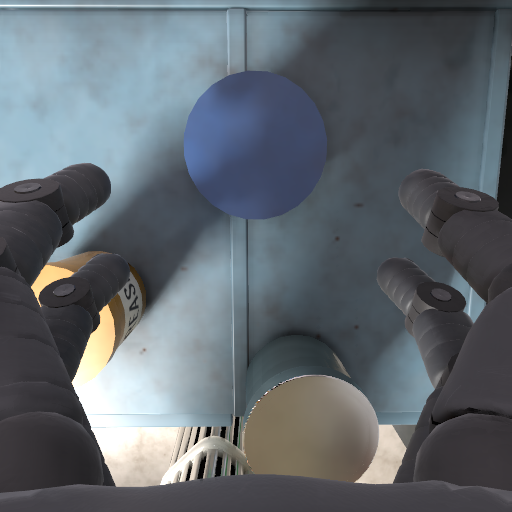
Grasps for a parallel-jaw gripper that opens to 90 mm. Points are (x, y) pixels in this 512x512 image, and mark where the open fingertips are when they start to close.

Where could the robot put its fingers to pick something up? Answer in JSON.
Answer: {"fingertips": [[174, 147], [335, 160]]}

